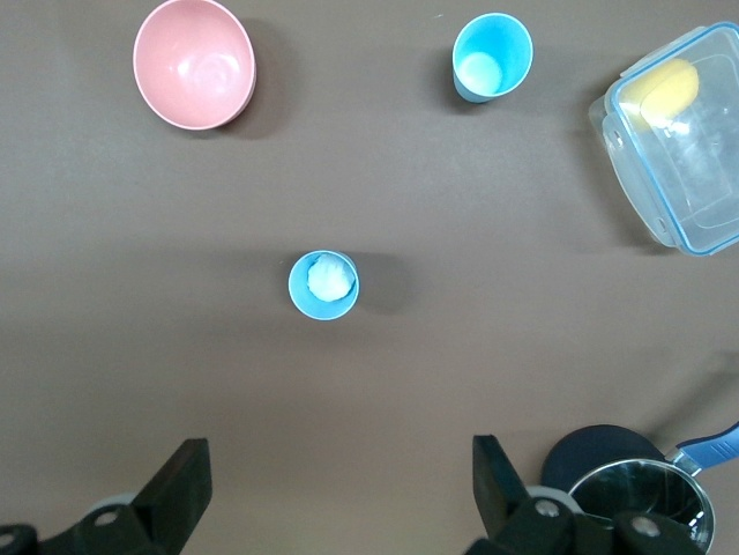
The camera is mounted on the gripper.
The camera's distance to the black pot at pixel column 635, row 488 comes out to 51.5 cm.
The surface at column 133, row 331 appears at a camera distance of 60.1 cm.
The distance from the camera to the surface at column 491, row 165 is 52.9 cm.
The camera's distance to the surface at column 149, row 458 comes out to 63.4 cm.
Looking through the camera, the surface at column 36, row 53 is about 54.5 cm away.
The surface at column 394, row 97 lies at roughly 52.3 cm from the camera.
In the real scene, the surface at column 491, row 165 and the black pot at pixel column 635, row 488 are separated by 41.3 cm, point to point.
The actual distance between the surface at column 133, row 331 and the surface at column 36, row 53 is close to 36.3 cm.
